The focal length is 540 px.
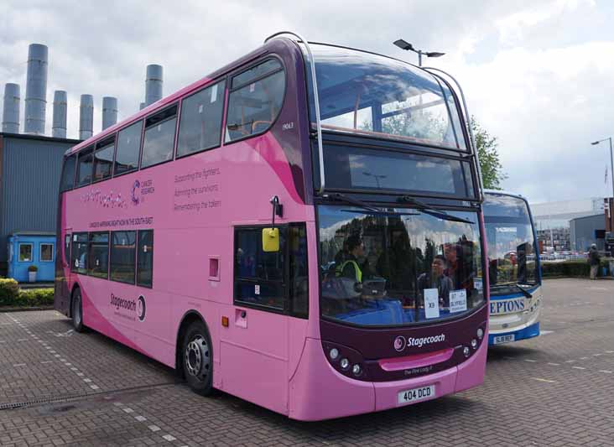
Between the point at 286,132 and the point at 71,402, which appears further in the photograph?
the point at 71,402

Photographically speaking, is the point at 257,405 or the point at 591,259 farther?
the point at 591,259

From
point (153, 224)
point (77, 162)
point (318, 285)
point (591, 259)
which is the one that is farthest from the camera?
point (591, 259)

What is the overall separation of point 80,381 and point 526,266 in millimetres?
7910

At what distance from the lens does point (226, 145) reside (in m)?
6.76

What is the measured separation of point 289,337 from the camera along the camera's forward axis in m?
5.46

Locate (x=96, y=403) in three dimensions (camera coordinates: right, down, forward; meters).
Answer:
(-2.68, 2.29, 6.83)

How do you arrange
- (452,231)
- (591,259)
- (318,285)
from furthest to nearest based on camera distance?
1. (591,259)
2. (452,231)
3. (318,285)

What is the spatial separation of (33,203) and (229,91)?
27745 millimetres

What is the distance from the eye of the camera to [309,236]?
5.25 metres

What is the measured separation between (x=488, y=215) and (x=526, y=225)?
1027mm

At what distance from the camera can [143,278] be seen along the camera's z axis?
9000 mm

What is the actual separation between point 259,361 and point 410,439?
1.77 m

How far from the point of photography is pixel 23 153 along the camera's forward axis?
30281 millimetres

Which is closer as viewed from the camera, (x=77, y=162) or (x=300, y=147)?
(x=300, y=147)

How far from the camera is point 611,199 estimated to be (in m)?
58.0

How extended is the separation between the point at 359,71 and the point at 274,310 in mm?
2871

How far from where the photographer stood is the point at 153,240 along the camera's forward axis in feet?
28.3

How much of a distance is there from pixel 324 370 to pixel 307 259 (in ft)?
3.54

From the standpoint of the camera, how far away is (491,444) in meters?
5.32

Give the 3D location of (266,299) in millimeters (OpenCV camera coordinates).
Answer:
(-443, 831, 5852)

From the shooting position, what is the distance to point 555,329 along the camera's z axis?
1353 cm

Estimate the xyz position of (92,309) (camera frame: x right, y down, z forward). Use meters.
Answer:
(-4.57, 1.84, 11.46)
